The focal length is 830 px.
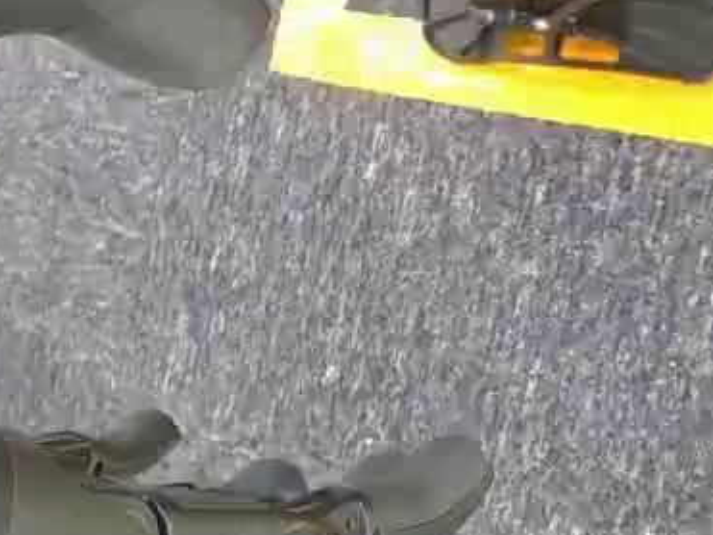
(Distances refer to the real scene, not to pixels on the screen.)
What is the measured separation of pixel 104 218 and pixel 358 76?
314 mm

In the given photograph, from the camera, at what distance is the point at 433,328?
0.695 meters

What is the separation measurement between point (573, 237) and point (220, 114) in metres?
0.346

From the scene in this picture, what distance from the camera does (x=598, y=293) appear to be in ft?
2.097

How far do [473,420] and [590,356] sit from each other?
106mm

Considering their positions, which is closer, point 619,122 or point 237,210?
point 619,122

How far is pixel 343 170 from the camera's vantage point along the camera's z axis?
0.730 metres

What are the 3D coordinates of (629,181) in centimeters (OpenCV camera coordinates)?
(19.7, -6.3, 63.0)

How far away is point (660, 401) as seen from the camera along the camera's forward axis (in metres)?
0.622

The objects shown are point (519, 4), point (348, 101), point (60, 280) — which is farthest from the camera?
point (60, 280)

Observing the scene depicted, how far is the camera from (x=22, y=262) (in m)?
0.899

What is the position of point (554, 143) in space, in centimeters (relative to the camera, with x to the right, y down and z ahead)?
(14.8, -9.5, 65.2)

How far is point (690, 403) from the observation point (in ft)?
2.011

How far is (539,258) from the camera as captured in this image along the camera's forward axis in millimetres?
658

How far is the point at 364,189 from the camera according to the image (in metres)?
0.720

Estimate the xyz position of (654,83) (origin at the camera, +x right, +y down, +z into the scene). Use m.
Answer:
(0.212, -0.132, 0.622)

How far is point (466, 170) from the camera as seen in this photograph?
0.683 meters

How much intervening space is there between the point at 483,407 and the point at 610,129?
23.3 centimetres

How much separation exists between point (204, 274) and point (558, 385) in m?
0.341

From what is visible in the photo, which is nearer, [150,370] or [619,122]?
[619,122]

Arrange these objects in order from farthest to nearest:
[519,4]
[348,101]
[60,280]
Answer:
[60,280] → [348,101] → [519,4]

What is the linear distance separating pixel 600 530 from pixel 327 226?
0.325 meters

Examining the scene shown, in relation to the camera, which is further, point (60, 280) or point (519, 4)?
point (60, 280)
